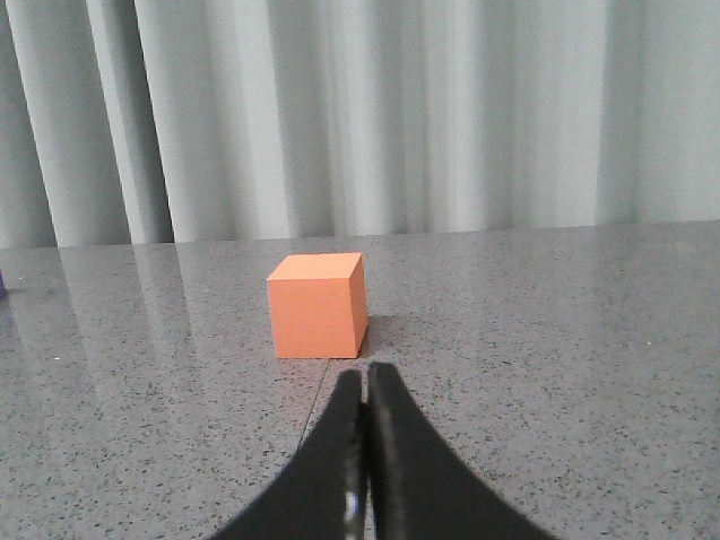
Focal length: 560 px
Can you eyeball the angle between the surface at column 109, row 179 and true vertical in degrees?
1°
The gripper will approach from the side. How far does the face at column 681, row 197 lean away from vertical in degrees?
1°
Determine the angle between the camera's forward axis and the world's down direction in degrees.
72°
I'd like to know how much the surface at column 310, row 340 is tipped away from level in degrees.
90°
